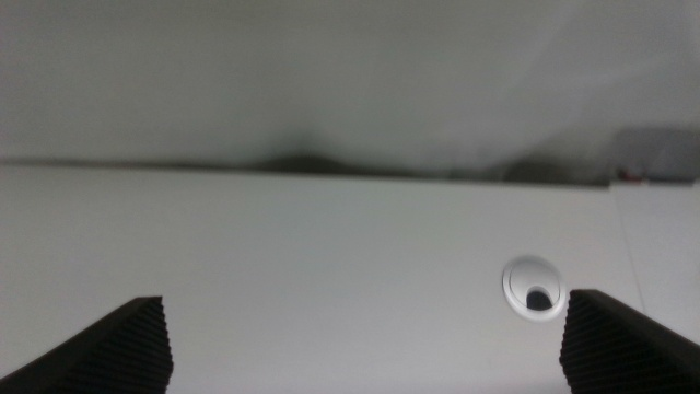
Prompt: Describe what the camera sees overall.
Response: The view shows a mostly bare, pale surface with a straight edge running across the picture and a blurry grey area beyond it. A round cable grommet with a dark opening is set into the surface towards the right. Two dark, ridged gripper fingers reach in from the lower left and lower right corners.

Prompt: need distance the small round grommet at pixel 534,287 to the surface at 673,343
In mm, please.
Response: 370 mm

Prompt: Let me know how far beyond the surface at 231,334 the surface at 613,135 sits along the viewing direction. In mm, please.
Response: 94 mm

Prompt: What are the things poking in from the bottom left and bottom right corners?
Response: Black gripper fingers

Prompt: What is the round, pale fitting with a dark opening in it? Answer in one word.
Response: Grommet

